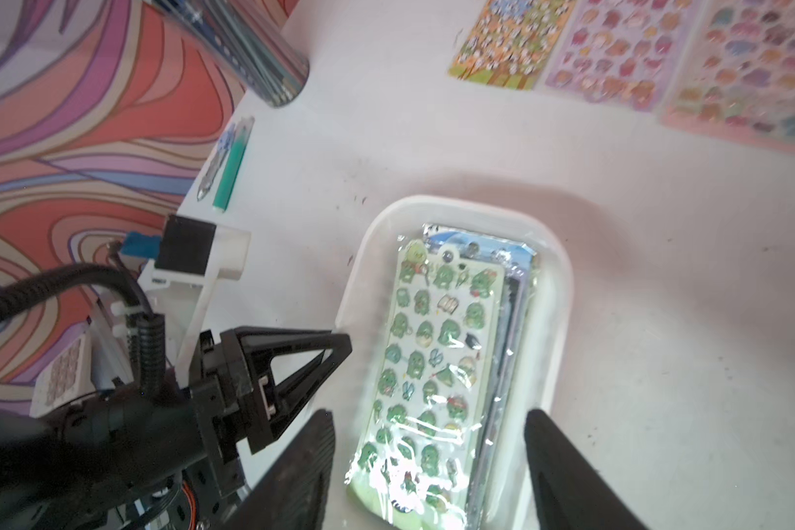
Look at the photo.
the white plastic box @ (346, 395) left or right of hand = Left.
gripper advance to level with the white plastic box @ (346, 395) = 5.2 inches.
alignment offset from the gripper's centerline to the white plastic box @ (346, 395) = 2.8 inches left and 5.7 inches down.
